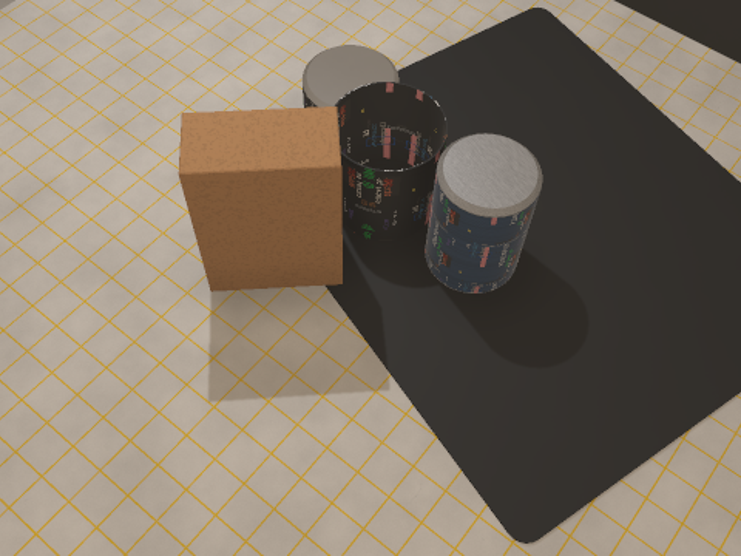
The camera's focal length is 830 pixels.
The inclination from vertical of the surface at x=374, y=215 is 1 deg.
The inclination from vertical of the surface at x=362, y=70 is 90 deg.
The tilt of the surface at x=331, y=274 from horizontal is 90 deg.
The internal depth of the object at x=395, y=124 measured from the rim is 8.8 centimetres.
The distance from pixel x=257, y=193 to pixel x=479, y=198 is 14.9 centimetres.
